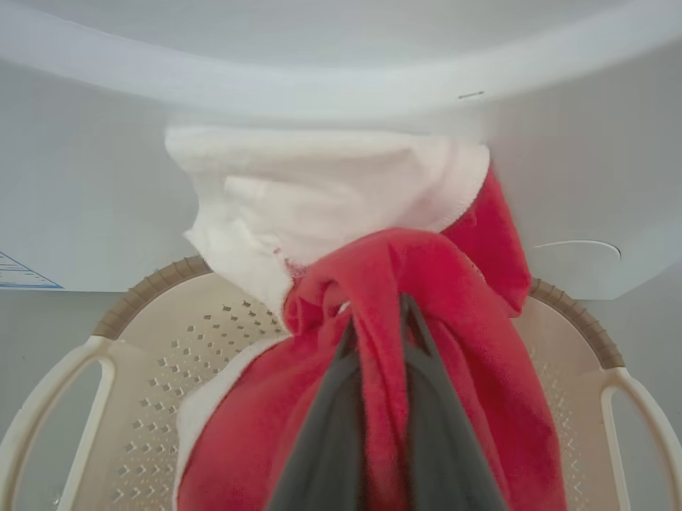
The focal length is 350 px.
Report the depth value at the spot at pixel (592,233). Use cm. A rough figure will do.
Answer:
21
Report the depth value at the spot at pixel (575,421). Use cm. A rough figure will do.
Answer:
18
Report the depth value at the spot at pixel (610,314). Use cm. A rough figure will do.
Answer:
35
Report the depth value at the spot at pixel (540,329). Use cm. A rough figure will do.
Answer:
19
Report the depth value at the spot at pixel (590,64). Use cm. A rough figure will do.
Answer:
11
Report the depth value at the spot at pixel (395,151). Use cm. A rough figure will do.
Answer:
14
